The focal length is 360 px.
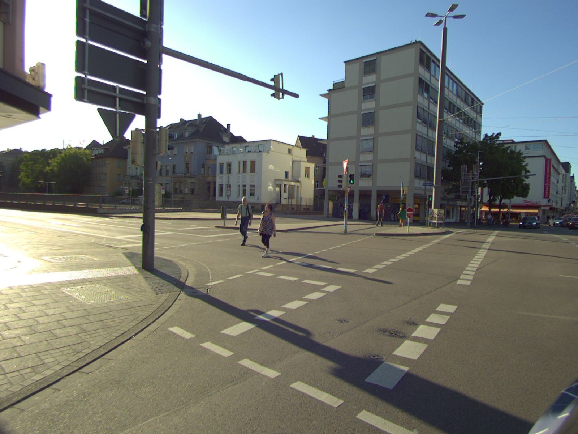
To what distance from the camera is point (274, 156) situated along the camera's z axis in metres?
58.3

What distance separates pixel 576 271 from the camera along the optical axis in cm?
910

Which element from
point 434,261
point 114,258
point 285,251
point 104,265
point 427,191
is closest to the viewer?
point 104,265

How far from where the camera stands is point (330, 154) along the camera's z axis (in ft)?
155

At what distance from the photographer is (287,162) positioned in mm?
61171

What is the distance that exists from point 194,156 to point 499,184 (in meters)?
50.9

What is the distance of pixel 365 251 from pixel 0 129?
36.6 ft

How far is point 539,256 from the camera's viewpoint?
37.7 ft

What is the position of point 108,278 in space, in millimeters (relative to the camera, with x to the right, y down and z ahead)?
(-3563, 1156, 7035)

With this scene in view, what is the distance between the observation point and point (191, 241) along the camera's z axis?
1428cm

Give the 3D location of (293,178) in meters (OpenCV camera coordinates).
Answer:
(0.76, -6.49, 62.38)

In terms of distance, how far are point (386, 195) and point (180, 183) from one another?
42.7 metres

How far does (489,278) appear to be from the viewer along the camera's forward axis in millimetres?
7979

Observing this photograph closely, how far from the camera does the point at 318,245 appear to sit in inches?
534

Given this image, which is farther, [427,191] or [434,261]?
[427,191]

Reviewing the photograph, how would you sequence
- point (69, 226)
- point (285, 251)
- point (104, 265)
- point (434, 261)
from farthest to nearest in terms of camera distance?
point (69, 226), point (285, 251), point (434, 261), point (104, 265)

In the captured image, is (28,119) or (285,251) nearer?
(28,119)

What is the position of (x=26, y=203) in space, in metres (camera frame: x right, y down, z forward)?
(-29.39, -1.42, 39.74)

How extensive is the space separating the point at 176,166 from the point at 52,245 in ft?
208

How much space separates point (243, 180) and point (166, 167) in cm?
2522

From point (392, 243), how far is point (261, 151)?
143ft

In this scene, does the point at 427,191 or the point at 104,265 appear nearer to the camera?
the point at 104,265

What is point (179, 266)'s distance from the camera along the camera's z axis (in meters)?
8.91
